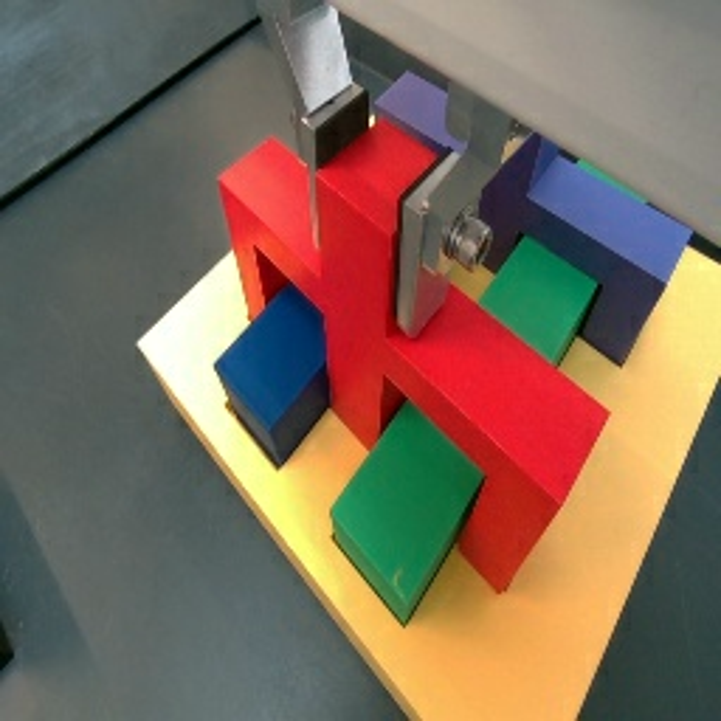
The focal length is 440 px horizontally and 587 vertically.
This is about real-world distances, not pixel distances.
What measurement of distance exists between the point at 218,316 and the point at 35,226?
231mm

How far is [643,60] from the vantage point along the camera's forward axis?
2.27 inches

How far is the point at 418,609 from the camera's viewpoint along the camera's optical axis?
0.170 meters

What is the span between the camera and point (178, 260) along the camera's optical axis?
1.085 ft

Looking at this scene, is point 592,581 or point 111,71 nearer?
point 592,581

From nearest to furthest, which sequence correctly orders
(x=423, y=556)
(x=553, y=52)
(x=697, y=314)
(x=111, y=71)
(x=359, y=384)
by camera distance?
(x=553, y=52), (x=423, y=556), (x=359, y=384), (x=697, y=314), (x=111, y=71)

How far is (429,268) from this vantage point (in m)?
0.119

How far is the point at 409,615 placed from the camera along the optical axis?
16.2cm

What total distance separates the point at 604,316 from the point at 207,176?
12.16 inches

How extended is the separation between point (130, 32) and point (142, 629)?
393mm

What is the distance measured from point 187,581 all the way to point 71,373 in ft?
0.470

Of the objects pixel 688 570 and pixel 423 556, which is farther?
pixel 688 570

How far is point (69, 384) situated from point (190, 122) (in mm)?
213

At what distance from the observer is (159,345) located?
0.756 ft

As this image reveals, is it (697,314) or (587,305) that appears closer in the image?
(587,305)

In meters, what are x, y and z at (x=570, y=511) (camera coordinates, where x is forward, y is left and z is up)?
(0.183, -0.091, -0.048)

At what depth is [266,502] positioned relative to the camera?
0.192 metres

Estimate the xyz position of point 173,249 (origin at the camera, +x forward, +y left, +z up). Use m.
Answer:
(0.335, 0.137, 0.064)

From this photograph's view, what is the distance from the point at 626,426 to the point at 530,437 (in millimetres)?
100

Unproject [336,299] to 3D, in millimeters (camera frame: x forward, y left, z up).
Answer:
(157, 6, 16)

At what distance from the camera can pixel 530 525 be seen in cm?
13.3

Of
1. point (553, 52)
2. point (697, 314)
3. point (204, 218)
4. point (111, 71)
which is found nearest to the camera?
point (553, 52)

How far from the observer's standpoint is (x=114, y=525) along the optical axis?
9.75 inches
